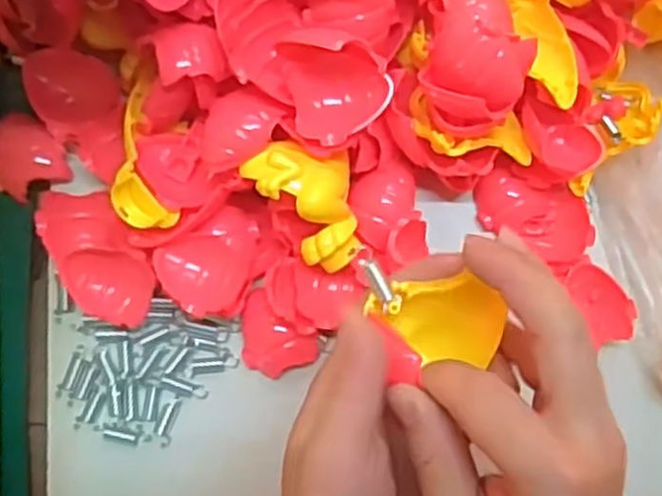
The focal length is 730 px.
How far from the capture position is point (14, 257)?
40.9 centimetres

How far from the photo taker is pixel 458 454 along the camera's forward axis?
0.814 ft

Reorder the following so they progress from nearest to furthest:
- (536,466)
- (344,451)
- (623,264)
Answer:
(536,466), (344,451), (623,264)

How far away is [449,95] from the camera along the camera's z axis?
338mm

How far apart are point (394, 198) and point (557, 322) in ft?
0.522

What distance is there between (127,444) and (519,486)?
237 millimetres

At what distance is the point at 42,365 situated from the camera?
15.99 inches

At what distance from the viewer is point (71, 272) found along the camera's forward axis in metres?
0.389

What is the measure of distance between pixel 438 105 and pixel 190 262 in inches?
5.57

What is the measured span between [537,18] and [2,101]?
0.274 meters

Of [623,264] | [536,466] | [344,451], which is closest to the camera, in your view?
[536,466]

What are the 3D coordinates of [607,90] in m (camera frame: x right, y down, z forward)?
(0.147, -0.084, 0.379)

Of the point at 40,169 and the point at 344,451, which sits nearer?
the point at 344,451

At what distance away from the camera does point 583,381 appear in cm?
23.0

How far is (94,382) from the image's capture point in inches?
15.57

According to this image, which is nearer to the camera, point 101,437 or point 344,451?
point 344,451

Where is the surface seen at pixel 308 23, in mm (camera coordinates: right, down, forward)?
(-7, -98, 343)

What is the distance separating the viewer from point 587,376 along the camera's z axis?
23.1 centimetres

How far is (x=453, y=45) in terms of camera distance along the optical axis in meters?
0.330

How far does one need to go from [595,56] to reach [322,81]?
13.3 cm

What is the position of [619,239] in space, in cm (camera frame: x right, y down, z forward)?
(15.7, -0.5, 38.0)

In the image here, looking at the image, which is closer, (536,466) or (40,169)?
(536,466)
